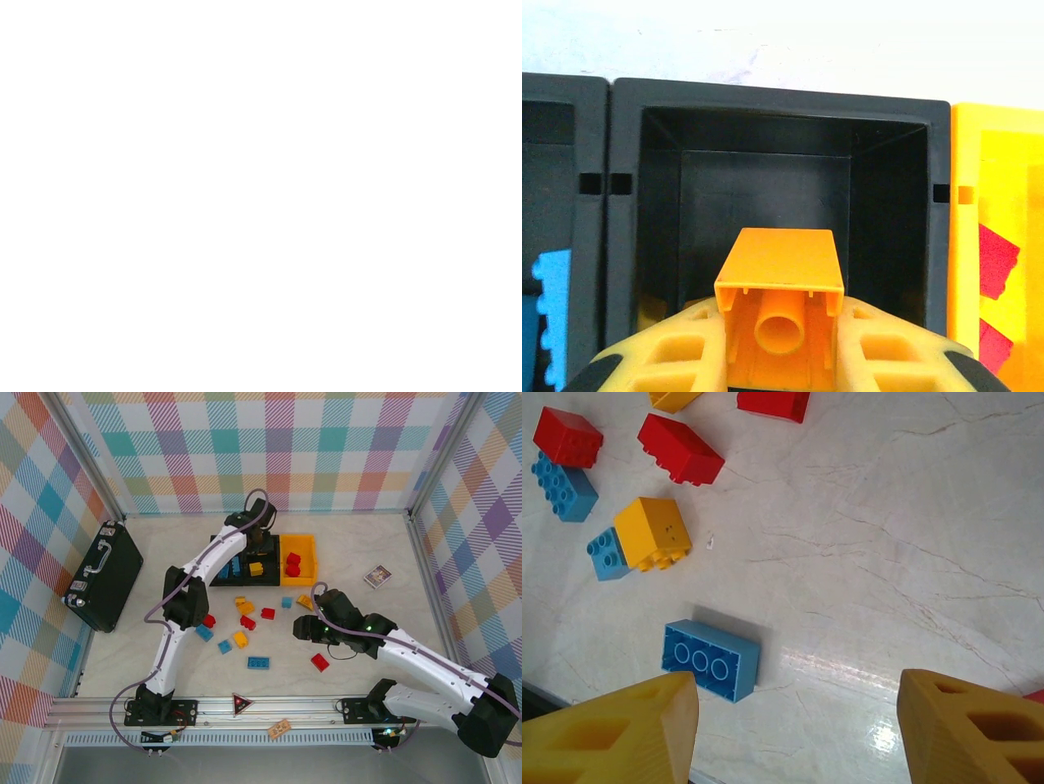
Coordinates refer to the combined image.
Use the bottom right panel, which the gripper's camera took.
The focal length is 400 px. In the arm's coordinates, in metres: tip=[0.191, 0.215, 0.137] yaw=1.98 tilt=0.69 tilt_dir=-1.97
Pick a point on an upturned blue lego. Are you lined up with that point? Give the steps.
Upturned blue lego: at (711, 659)
Where the gripper would land, going straight down: (920, 614)
Offset right in the picture ≈ -0.124 m
Offset up in the picture ≈ -0.034 m
Picture right, in the arm's axes = (cos(yaw), sin(yaw)) = (cos(1.98), sin(1.98)) = (-0.398, 0.917)
Picture up, in the arm's axes = (-sin(yaw), cos(yaw)) = (-0.917, -0.398)
Move = offset right × picture right + offset up × picture up = -0.124 × (-0.398, 0.917) + (-0.034) × (-0.917, -0.398) = (0.081, -0.100) m
Goal = tip + move = (0.191, 0.215) + (0.081, -0.100) = (0.272, 0.115) m
Length of the move = √(0.081² + (-0.100)²) = 0.129 m
Lined up (within 0.02 m)? 0.129 ≥ 0.02, so no
